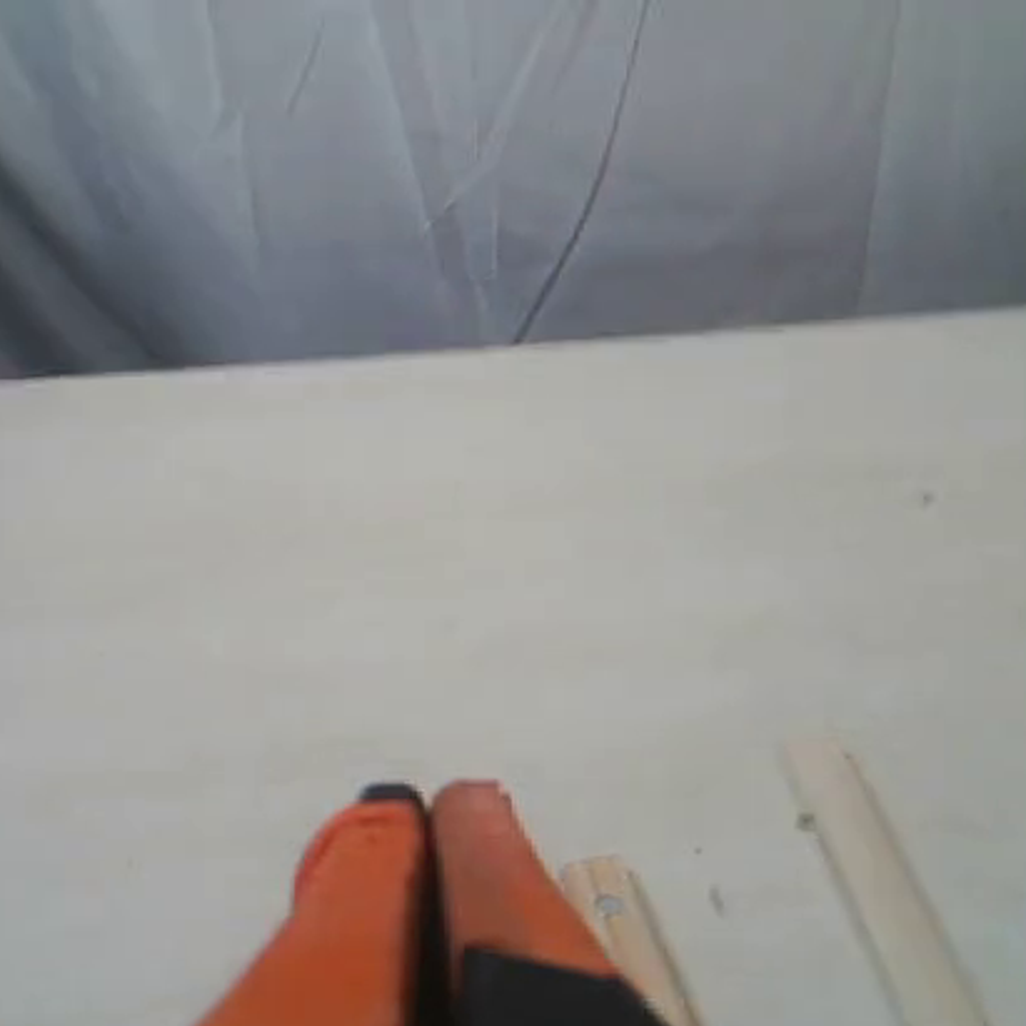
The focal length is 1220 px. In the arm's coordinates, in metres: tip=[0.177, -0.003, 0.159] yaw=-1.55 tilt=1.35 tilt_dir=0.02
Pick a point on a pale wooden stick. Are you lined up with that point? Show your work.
Pale wooden stick: at (899, 922)
Spot straight below the gripper: below the image
Gap right in the image ≈ 0.130 m
Gap up in the image ≈ 0.145 m
Image right, in the arm's axes = (cos(yaw), sin(yaw)) = (cos(-1.55), sin(-1.55)) = (0.021, -1.000)
Image up, in the arm's axes = (-sin(yaw), cos(yaw)) = (1.000, 0.021)
Move = gap right × image right + gap up × image up = 0.130 × (0.021, -1.000) + 0.145 × (1.000, 0.021) = (0.148, -0.127) m
New position = tip + move = (0.177, -0.003) + (0.148, -0.127) = (0.325, -0.130) m
Distance to move = √(0.148² + (-0.127)²) = 0.195 m
Lined up (within 0.02 m)? 0.195 ≥ 0.02, so no
